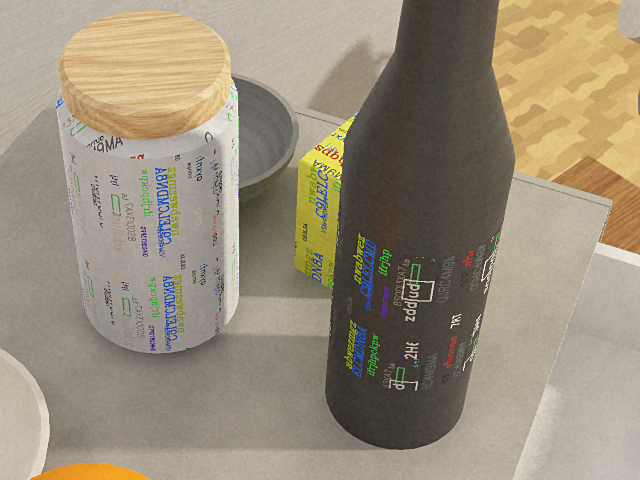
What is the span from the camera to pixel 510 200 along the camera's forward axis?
61.2 cm

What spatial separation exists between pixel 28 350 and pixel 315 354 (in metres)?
0.125

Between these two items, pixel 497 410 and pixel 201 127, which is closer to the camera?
pixel 201 127

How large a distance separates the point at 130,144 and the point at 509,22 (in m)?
2.727

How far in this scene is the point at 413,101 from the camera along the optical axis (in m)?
0.392

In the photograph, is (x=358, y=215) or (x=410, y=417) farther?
(x=410, y=417)

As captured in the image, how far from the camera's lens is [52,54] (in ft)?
3.314

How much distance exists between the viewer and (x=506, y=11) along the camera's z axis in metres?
3.101

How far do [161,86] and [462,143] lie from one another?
0.383 ft

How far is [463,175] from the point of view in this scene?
0.402m

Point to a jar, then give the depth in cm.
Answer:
[152,177], 45.3 cm

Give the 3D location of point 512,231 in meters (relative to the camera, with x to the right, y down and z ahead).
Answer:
(0.094, -0.004, 0.597)

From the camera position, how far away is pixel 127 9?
1042mm

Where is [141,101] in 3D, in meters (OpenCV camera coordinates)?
(-0.064, -0.050, 0.438)

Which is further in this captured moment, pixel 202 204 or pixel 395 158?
pixel 202 204

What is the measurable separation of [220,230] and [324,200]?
5.7 cm

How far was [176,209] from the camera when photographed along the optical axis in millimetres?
468

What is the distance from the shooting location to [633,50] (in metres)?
3.009
